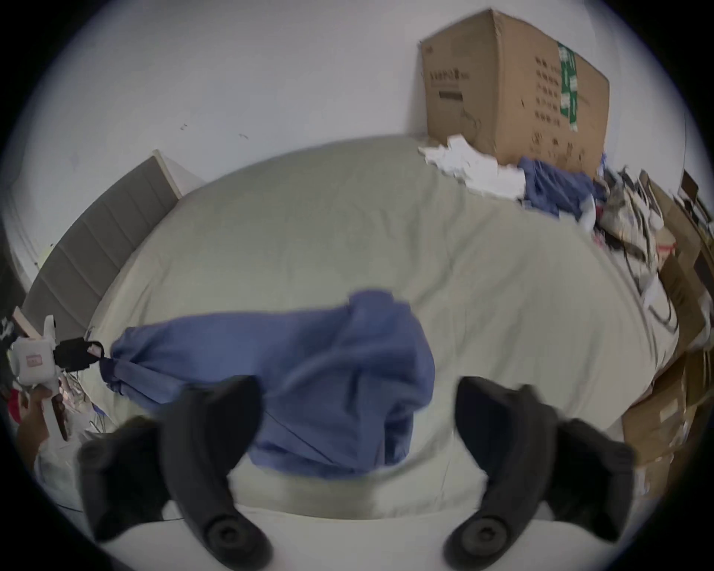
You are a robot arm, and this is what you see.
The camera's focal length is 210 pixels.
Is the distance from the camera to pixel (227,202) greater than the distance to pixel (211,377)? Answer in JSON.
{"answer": true}

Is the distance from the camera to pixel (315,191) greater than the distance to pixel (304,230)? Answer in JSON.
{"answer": true}

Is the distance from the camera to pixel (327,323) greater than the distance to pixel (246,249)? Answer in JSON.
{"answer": false}

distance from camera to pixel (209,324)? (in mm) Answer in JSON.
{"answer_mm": 270}

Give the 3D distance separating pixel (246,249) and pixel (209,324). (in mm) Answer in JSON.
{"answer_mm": 172}

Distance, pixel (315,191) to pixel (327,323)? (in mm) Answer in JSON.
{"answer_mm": 377}

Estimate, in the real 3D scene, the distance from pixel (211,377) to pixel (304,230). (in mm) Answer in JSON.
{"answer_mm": 296}

